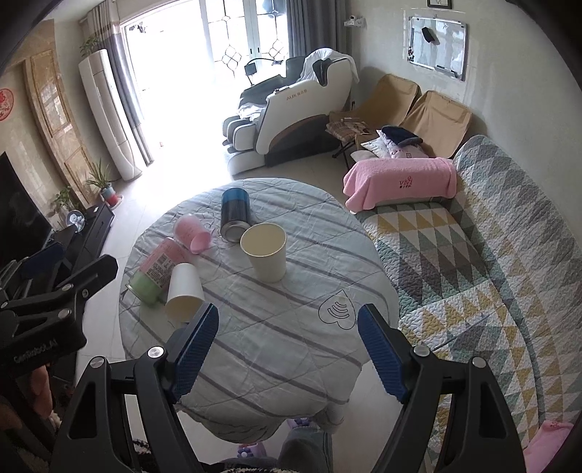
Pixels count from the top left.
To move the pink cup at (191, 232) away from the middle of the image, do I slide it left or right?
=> left
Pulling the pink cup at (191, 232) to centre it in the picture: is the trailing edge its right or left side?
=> left
